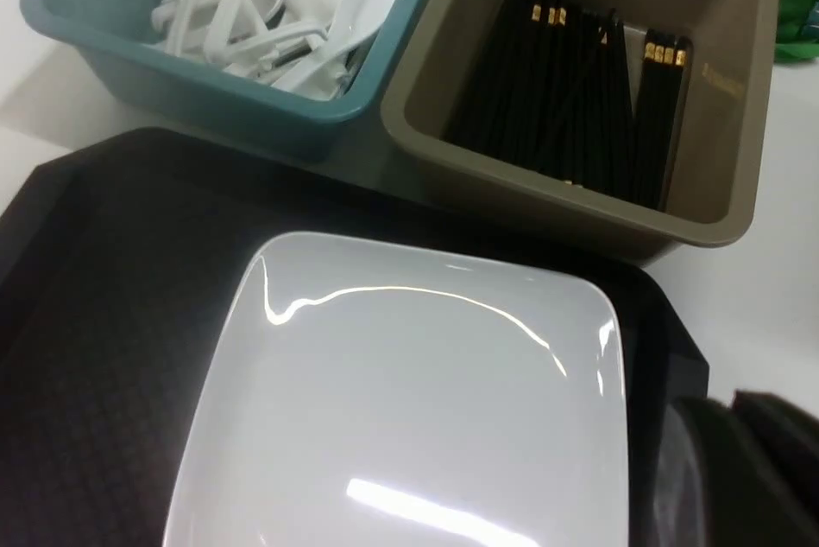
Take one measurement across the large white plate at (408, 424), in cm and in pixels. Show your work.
Real size ≈ 24.5 cm
Edge pixels: (203, 390), (623, 390)
Size in the image = 623 - 203 = 420 px
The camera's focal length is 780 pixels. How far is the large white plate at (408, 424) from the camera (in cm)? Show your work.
Depth = focal length · real size / size in the image = 780 · 24.5 / 420 = 45.5 cm
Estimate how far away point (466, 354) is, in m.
0.481
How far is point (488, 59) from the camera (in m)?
0.621
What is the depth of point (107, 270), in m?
0.485
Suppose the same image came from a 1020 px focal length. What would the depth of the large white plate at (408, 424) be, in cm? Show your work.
Depth = focal length · real size / size in the image = 1020 · 24.5 / 420 = 59.5 cm
